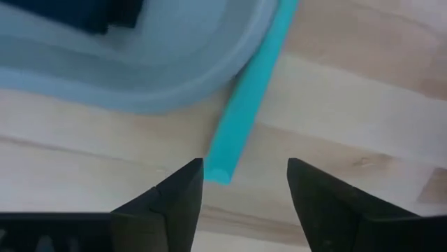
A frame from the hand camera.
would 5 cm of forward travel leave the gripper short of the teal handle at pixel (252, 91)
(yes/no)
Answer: no
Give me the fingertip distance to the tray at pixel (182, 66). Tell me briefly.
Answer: Measured at the fingertips, my distance to the tray at pixel (182, 66) is 0.059 m.
